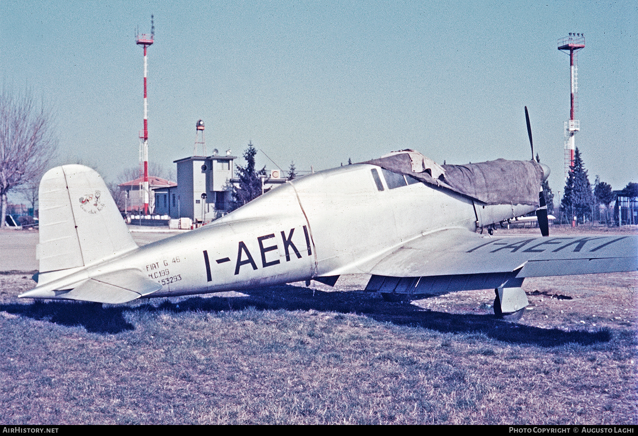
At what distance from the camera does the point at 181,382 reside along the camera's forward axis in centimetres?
552

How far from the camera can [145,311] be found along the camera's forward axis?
345 inches

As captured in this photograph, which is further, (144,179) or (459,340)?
(144,179)

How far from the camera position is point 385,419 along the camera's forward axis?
4508 millimetres

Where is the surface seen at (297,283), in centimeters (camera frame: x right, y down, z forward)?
(-56, 171, 1352)

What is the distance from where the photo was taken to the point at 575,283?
13.0m

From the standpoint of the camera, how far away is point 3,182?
114 feet

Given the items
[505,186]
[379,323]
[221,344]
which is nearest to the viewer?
[221,344]

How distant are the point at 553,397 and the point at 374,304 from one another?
18.0ft

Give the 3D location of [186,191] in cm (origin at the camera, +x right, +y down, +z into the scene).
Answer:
(-1305, -261, 5084)

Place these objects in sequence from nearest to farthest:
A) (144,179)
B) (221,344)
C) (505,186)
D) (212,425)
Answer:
(212,425) < (221,344) < (505,186) < (144,179)

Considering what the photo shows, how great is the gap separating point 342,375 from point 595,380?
2689mm

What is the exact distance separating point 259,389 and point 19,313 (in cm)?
544

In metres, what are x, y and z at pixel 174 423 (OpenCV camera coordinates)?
(-1.24, 1.75, 4.42)

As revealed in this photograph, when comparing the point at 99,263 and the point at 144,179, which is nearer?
the point at 99,263

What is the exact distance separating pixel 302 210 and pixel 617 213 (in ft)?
128

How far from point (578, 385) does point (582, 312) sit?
4.29 meters

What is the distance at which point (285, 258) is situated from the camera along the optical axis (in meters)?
8.20

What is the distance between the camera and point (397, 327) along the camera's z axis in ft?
26.5

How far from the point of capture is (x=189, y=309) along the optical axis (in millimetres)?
9289

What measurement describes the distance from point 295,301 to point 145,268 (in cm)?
389

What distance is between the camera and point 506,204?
10.7m

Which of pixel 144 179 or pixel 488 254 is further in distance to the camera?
pixel 144 179
